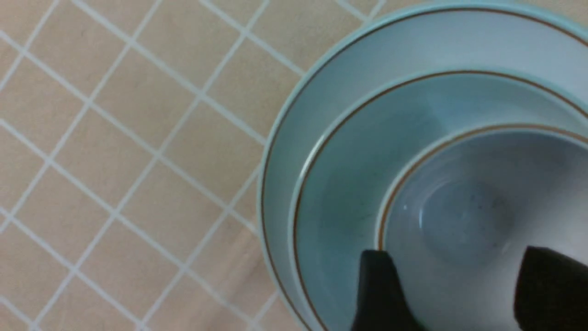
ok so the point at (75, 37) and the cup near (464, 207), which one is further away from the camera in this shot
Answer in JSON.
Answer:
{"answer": "point at (75, 37)"}
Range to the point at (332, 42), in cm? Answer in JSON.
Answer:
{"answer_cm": 21.0}
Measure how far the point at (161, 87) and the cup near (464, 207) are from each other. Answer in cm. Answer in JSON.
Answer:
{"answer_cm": 16.5}
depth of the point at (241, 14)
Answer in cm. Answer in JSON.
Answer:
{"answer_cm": 21.6}
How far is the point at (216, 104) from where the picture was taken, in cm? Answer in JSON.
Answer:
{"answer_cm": 21.8}
